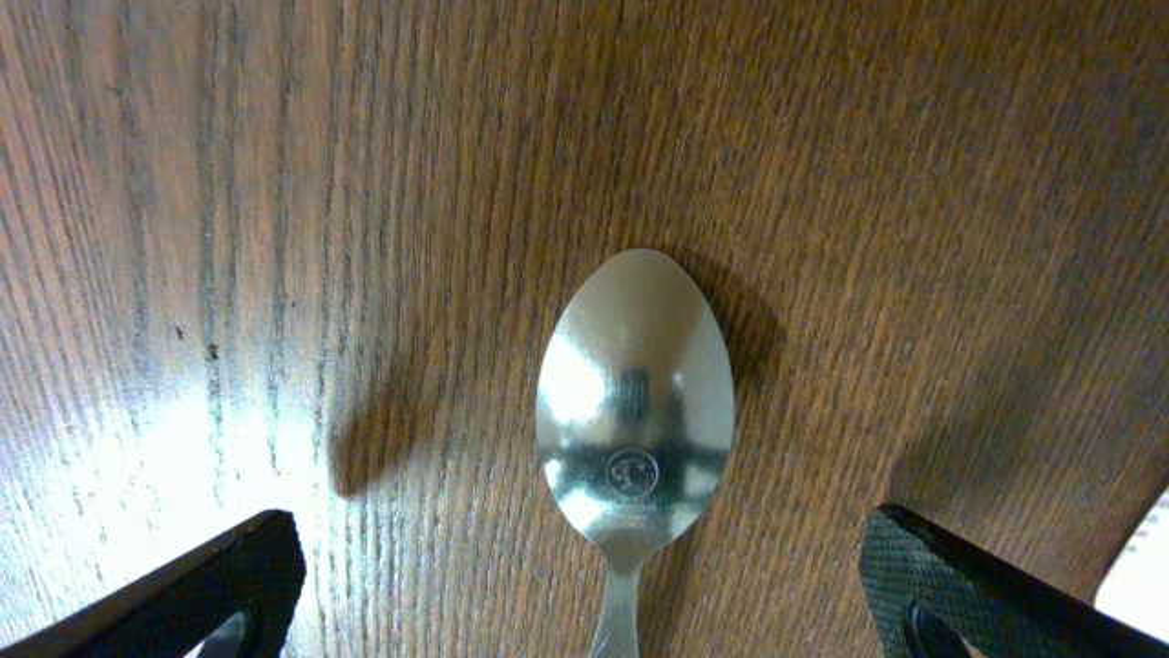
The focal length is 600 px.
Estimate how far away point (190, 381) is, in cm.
9.7
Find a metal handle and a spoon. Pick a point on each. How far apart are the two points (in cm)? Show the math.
Metal handle: at (623, 593), depth ≈ 9.0 cm
Spoon: at (634, 390), depth ≈ 8.2 cm
Gap in the image plane ≈ 3.2 cm
Depth gap = 9.0 - 8.2 = 0.8 cm
Total distance = √(gap in the image plane² + depth gap²) = √(3.2² + 0.8²) = 3.3 cm
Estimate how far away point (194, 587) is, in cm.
7.0
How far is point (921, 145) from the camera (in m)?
0.08
